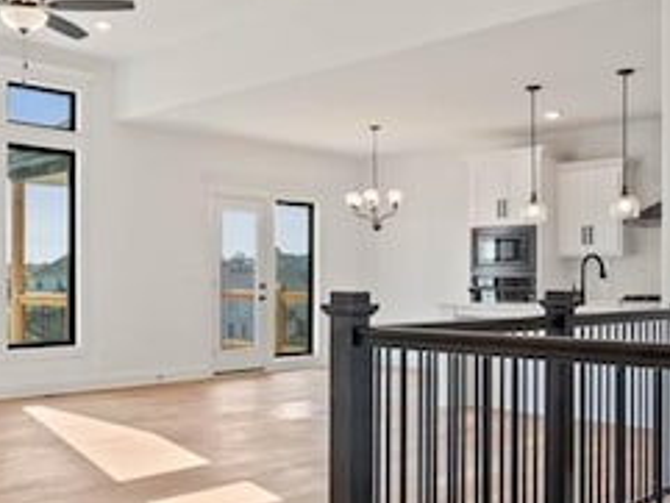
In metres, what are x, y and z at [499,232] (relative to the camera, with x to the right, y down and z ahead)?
(1.81, -0.21, 10.13)

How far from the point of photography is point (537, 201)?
943 centimetres

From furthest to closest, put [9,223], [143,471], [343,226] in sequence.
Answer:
[343,226], [9,223], [143,471]

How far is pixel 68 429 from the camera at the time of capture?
6.05 metres

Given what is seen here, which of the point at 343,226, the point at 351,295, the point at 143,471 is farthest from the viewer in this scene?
the point at 343,226

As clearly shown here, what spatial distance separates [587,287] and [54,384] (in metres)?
5.80

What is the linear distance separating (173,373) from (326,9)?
4227 millimetres

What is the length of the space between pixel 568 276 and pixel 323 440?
5.08 metres

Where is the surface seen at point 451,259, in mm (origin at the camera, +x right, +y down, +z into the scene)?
(1397, 118, 10966)

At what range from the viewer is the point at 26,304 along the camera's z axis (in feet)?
25.8

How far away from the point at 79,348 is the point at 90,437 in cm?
251

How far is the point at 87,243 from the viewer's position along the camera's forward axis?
324 inches

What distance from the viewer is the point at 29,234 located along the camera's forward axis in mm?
7937

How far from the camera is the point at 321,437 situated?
5974 mm

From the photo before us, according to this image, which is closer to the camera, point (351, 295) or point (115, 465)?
point (351, 295)

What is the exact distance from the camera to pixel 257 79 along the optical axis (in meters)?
7.15

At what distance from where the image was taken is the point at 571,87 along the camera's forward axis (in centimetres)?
765

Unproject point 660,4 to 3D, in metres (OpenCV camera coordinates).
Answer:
(1.79, -1.37, 5.14)

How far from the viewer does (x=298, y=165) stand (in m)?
10.7

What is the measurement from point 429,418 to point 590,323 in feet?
5.74

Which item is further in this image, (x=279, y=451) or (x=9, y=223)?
(x=9, y=223)

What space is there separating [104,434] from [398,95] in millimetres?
3862

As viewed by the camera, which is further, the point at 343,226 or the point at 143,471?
the point at 343,226
